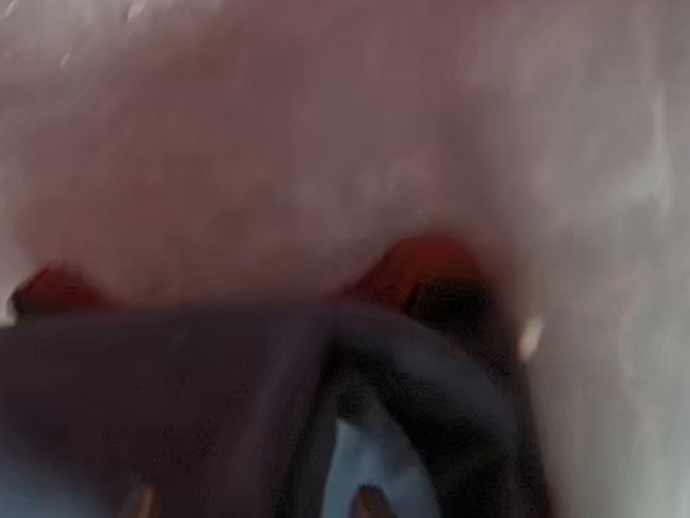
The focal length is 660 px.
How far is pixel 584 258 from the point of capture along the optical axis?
196mm

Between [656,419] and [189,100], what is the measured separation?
186 millimetres

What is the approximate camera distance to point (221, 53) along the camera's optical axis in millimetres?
251

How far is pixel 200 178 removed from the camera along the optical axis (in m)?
0.264

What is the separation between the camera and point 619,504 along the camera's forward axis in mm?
201

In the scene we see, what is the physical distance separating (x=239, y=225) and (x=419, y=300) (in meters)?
0.083

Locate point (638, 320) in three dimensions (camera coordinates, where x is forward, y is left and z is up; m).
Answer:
(0.191, -0.074, -0.013)

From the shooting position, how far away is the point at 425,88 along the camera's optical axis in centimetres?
21.1

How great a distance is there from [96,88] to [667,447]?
0.820 feet

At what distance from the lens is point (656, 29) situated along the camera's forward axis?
0.582 ft

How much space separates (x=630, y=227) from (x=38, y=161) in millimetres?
269

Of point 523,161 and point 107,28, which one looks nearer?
point 523,161

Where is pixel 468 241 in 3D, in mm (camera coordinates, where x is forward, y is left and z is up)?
(211, -36, 7)

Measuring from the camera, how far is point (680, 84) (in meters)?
0.177

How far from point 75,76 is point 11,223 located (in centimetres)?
9.2

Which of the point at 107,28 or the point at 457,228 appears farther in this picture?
the point at 107,28

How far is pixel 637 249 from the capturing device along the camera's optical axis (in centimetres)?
18.9

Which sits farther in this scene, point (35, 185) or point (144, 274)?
point (35, 185)

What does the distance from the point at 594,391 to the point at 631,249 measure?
38 mm

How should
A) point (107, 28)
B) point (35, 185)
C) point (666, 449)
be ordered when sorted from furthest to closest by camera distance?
1. point (35, 185)
2. point (107, 28)
3. point (666, 449)

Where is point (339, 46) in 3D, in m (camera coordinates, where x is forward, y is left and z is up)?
(0.224, 0.003, 0.069)

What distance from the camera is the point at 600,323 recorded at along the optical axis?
19.6 centimetres

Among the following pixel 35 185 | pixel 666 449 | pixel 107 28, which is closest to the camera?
pixel 666 449
